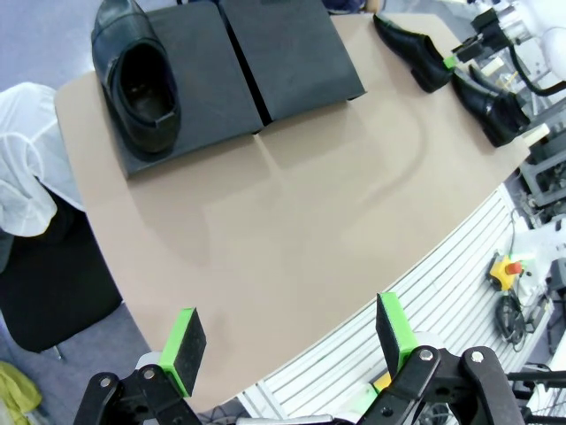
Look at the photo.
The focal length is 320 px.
(1) The spot at (113,295) vs the spot at (146,320): how much deeper into the scene is the first?
A: 110 millimetres
B: 421 millimetres
C: 216 millimetres
Solution: B
(2) is the camera less than 1300 millimetres away from the spot at (311,409)
A: Yes
B: No
Solution: A
(3) Which is at a greater distance from the camera, the spot at (122,349) or the spot at (492,142)?
A: the spot at (122,349)
B: the spot at (492,142)
Solution: A
